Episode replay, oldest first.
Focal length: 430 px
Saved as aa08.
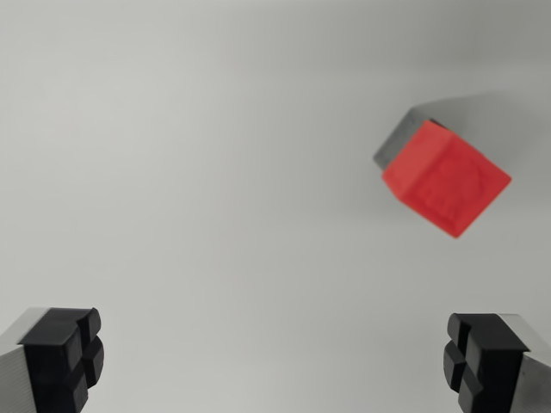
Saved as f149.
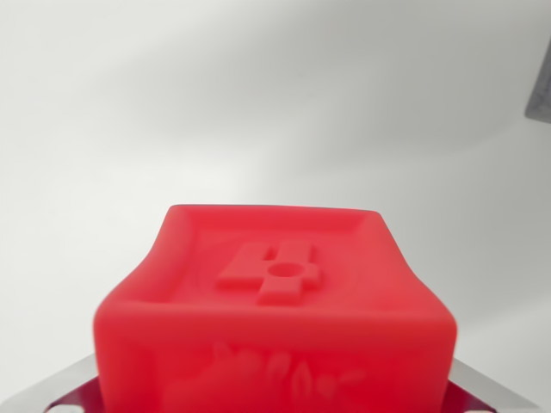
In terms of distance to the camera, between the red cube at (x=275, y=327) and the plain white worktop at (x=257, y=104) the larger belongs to the plain white worktop.
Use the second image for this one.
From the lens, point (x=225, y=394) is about 7.4cm away.
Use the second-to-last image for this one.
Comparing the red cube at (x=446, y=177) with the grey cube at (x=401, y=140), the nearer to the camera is the red cube.
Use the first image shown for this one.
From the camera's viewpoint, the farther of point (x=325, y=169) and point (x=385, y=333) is point (x=385, y=333).
